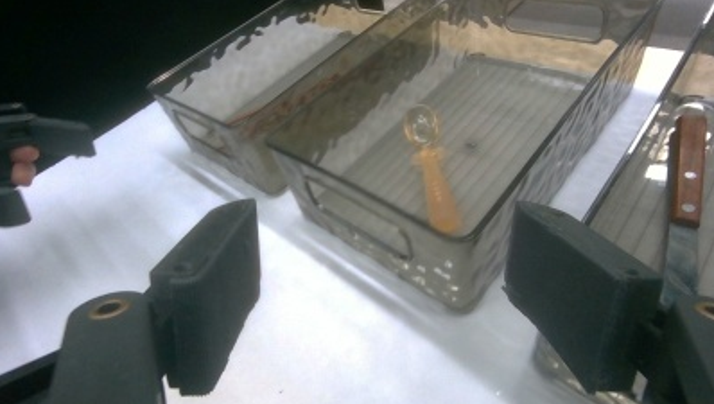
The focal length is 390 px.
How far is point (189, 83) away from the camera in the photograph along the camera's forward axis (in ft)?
1.26

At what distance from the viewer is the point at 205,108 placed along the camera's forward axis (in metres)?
0.41

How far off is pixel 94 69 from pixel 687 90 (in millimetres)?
668

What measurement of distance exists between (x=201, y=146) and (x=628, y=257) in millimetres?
355

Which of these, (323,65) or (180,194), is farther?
(180,194)

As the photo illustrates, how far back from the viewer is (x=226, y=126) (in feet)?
0.92

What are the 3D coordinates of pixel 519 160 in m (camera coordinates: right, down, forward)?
(0.123, -0.031, 0.298)

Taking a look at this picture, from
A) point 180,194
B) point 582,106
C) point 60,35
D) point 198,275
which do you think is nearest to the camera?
point 198,275

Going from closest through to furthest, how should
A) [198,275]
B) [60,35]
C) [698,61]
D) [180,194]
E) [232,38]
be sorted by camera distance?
[198,275], [698,61], [180,194], [232,38], [60,35]

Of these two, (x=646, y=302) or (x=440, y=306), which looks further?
(x=440, y=306)

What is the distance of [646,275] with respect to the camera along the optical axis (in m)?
0.07

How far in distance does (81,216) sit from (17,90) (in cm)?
27.0

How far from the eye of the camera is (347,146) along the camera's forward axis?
323 millimetres

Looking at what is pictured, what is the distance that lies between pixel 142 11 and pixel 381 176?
44.6 cm

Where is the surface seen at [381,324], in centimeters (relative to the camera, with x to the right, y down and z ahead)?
(1.4, 7.4, 23.7)

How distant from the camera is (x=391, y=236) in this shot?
0.847ft

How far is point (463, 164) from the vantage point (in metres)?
0.31

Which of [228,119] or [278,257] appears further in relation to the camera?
[228,119]

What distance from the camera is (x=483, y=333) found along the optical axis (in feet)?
0.72

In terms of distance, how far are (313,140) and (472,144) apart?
13.0cm

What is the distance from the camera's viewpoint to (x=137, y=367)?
0.05m

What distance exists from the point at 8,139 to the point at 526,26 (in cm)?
42.4

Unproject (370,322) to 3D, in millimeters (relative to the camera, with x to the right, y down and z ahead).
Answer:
(8, 73, 239)
